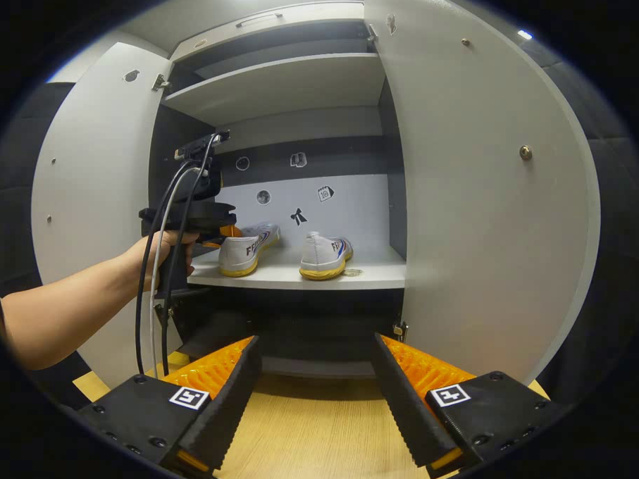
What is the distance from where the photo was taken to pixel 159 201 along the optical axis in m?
0.38

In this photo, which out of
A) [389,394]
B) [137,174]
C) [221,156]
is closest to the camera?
[389,394]

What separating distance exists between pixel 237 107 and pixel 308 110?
0.644 feet

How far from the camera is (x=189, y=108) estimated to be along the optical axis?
15.93 inches

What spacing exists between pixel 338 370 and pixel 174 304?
368 millimetres

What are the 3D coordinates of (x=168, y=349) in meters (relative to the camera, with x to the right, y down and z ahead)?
(-0.315, 0.258, 0.336)

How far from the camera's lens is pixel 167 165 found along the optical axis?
395 mm

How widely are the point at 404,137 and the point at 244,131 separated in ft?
1.63

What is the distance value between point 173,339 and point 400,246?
532mm

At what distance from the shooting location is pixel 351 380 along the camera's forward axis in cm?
42.1

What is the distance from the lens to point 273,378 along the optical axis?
16.84 inches

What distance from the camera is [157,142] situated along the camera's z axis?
1.140ft

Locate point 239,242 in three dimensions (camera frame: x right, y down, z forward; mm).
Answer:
(-133, 6, 362)

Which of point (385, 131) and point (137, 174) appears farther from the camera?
point (385, 131)

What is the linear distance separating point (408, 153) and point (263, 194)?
43.0 centimetres

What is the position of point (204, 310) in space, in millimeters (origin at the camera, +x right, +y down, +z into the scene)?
(-299, 210, 505)

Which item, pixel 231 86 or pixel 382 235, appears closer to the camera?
pixel 231 86

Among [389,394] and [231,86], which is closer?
[389,394]

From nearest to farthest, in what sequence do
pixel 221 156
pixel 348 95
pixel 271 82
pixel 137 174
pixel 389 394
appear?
pixel 389 394 < pixel 137 174 < pixel 271 82 < pixel 348 95 < pixel 221 156

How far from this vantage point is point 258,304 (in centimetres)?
61.2

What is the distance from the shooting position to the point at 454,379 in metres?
0.07

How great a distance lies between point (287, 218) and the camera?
59.8 cm

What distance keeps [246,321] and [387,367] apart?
1.598ft
